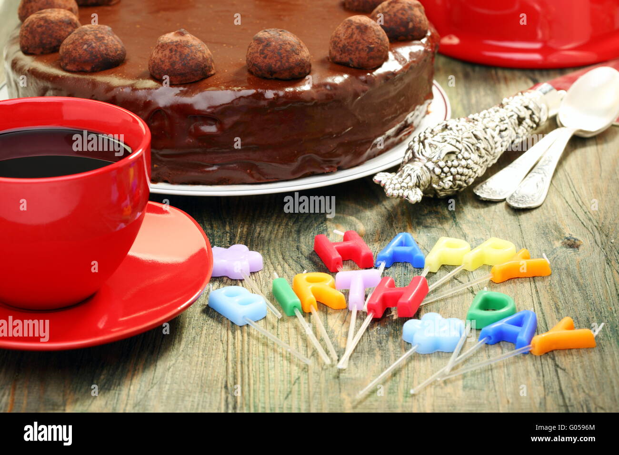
closer one? the candle plastic spike at [489, 361] / the chocolate truffle at [181, 58]
candle plastic spike
closer one? the red letter candle h at [398, 297] / the ornate silver handle at [465, 146]
red letter candle h
What's the camera depth reading for the surface at [358, 301] (millimetres)? Just the number.
431
please estimate depth for the surface at [113, 193]
In millimetres, please. Just the number.
379
Along the viewing direction, how far away is the surface at [93, 288] (millimetres)? Just the number.
400
